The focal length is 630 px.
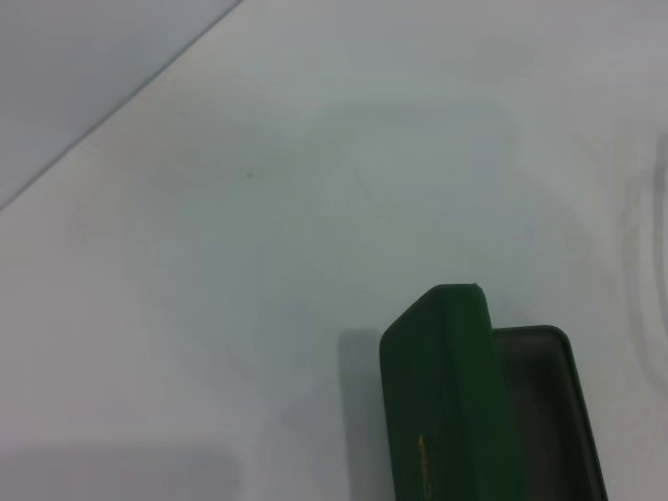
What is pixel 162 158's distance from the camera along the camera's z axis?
0.321m

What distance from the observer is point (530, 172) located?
1.042 feet

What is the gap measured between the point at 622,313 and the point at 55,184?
27.5cm

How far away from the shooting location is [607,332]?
0.285m

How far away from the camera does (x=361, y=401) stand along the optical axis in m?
0.273

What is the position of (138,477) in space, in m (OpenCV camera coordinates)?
(-0.077, 0.091, 0.261)

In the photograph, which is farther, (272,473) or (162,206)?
(162,206)

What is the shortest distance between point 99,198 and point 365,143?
0.442 feet

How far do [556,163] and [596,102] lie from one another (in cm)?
4.5

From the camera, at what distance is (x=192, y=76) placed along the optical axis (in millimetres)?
341

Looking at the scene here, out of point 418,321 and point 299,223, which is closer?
point 418,321

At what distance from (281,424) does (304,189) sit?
114 millimetres

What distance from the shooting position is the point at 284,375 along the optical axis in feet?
0.911

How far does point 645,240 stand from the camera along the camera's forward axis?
30.3 cm

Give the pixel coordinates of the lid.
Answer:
[444,397]

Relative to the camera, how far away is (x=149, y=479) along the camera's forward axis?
0.261m

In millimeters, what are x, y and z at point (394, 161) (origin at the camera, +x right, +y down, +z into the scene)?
(34, -47, 321)
